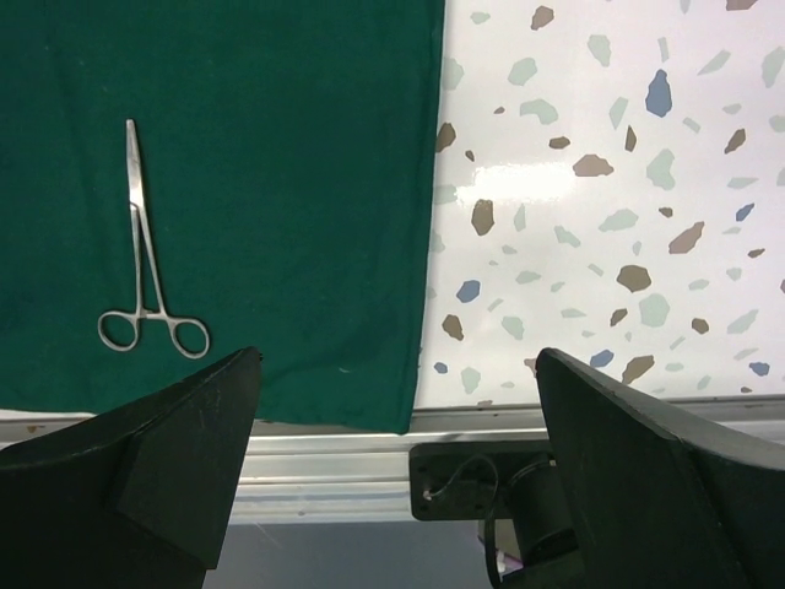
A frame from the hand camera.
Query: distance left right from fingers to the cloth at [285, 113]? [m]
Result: left: 0.057 meters
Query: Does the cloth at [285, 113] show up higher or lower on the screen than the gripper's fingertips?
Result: higher
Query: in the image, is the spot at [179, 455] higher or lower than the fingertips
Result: lower
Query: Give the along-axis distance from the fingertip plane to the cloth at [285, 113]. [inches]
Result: 5.6 inches
